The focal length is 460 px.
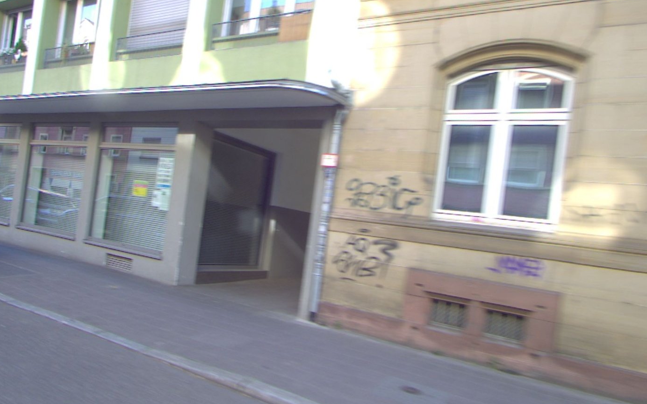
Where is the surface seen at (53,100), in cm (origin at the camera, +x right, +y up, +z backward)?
(-567, 205, -957)

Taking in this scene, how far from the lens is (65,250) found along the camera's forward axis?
10.3m

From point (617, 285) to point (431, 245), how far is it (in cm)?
215

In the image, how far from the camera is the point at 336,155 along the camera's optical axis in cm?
719

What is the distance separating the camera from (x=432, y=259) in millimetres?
6330

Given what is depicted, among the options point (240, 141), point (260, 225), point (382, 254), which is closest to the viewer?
point (382, 254)

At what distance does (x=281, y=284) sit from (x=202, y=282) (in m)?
2.10

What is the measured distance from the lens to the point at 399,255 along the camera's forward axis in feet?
21.4

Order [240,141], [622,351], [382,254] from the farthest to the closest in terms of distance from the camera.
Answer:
[240,141] → [382,254] → [622,351]

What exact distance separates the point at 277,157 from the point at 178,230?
3.56 metres

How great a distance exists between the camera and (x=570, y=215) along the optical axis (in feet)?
18.7

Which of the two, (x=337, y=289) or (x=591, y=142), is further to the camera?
(x=337, y=289)

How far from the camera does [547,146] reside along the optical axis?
256 inches

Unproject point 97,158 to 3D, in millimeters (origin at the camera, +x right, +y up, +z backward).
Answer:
(-5069, 951, -10204)

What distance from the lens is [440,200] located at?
22.2 feet

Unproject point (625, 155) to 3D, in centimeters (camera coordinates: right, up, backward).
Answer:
(347, 51, -549)

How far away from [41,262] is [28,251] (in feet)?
5.98

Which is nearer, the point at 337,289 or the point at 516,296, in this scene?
the point at 516,296

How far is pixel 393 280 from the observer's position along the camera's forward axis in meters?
6.54

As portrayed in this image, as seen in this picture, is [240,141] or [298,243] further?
[298,243]

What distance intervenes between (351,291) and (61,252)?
739cm

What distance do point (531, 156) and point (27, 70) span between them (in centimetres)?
1198

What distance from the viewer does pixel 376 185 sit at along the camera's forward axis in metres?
6.91
